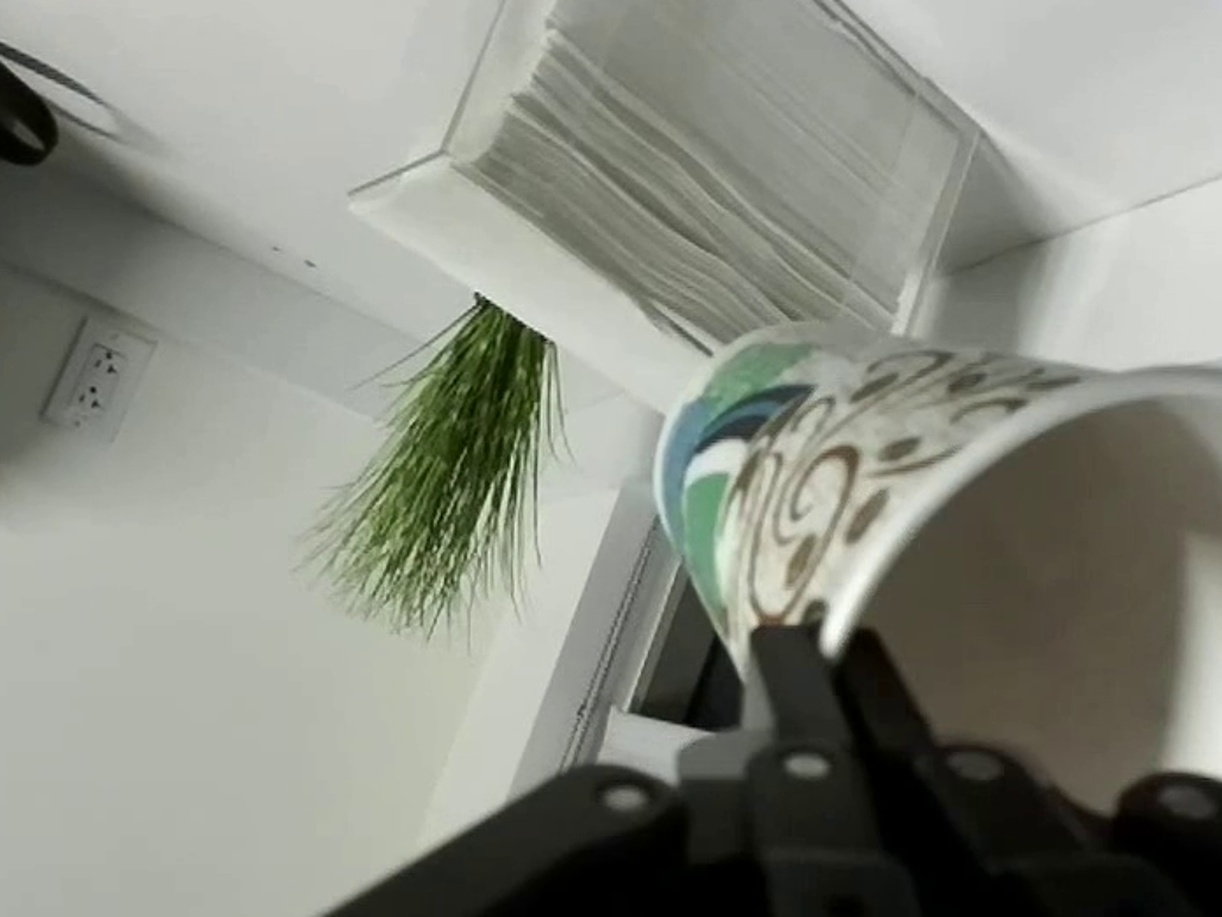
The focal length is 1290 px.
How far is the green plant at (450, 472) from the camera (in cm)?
91.9
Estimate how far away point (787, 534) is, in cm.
18.2
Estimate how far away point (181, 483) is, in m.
1.264
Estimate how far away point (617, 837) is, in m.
0.113
